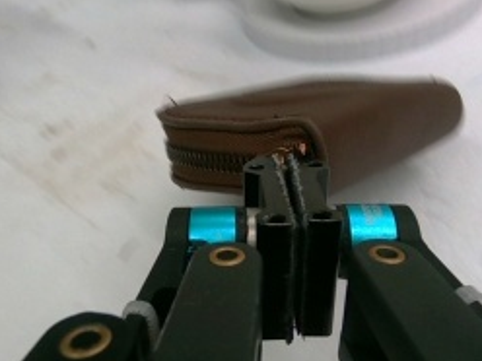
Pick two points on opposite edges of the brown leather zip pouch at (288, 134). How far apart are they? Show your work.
Physical size ≈ 11.3 cm
Edge pixels: (168, 134), (444, 134)
Size in pixels = 444 − 168 = 276 px
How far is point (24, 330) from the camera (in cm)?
17.8
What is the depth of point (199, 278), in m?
0.071
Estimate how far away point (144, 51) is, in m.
0.317
